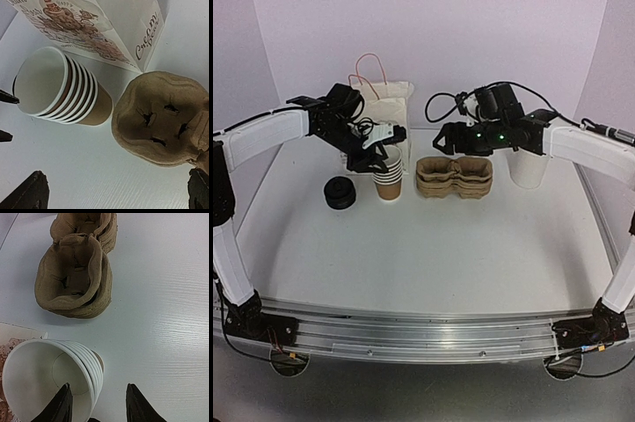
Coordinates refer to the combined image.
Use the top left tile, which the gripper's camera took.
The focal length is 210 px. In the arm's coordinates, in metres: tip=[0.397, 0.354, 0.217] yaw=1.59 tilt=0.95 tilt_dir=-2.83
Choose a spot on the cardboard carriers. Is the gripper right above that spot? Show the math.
Cardboard carriers: at (201, 133)
Spot straight below the gripper: (173, 170)
Error right in the image ≈ 0.045 m
Error up in the image ≈ 0.036 m
Image right, in the arm's axes = (cos(yaw), sin(yaw)) = (cos(1.59), sin(1.59)) = (-0.019, 1.000)
Image up, in the arm's axes = (-sin(yaw), cos(yaw)) = (-1.000, -0.019)
Move = error right · image right + error up · image up = 0.045 · (-0.019, 1.000) + 0.036 · (-1.000, -0.019) = (-0.037, 0.044) m
Goal = tip + move = (0.397, 0.354) + (-0.037, 0.044) = (0.360, 0.398) m
Distance to move = √((-0.037)² + 0.044²) = 0.057 m
Lined up (within 0.02 m)? 0.057 ≥ 0.02, so no
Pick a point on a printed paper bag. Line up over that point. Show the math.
Printed paper bag: at (88, 2)
Spot straight below the gripper: (173, 170)
Error right in the image ≈ -0.047 m
Error up in the image ≈ 0.173 m
Image right, in the arm's axes = (cos(yaw), sin(yaw)) = (cos(1.59), sin(1.59)) = (-0.019, 1.000)
Image up, in the arm's axes = (-sin(yaw), cos(yaw)) = (-1.000, -0.019)
Move = error right · image right + error up · image up = -0.047 · (-0.019, 1.000) + 0.173 · (-1.000, -0.019) = (-0.172, -0.050) m
Goal = tip + move = (0.397, 0.354) + (-0.172, -0.050) = (0.225, 0.304) m
Distance to move = √((-0.172)² + (-0.050)²) = 0.179 m
Lined up before the move (within 0.02 m)? 0.179 ≥ 0.02, so no
